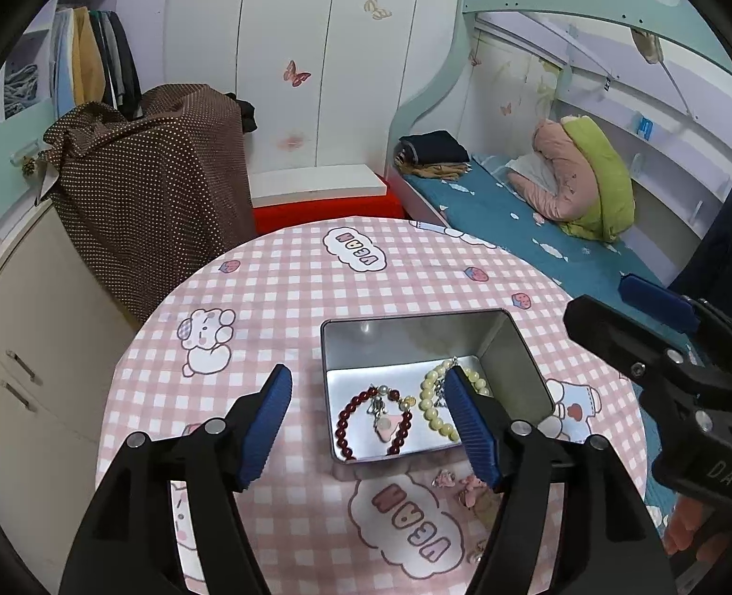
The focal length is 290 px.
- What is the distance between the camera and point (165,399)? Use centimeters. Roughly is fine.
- approx. 19cm
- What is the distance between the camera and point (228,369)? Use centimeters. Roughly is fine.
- approx. 23cm
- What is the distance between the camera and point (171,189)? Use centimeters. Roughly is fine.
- approx. 52cm
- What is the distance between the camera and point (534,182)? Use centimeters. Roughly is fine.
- approx. 118cm
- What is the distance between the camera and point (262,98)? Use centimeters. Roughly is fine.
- approx. 102cm
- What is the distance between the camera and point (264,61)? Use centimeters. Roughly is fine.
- approx. 89cm
